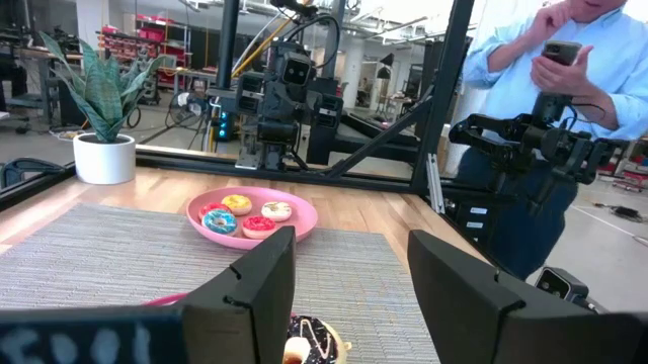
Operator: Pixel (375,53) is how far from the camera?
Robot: I'd say 378.0cm.
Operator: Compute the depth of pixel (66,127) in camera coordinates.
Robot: Its depth is about 343.5cm.
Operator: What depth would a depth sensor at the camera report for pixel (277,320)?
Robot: Estimated at 8.4cm.
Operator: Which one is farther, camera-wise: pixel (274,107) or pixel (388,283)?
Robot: My answer is pixel (274,107).
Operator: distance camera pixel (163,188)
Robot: Pixel (163,188) sits about 61.7cm away.
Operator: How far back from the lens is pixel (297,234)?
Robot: Pixel (297,234) sits about 50.4cm away.
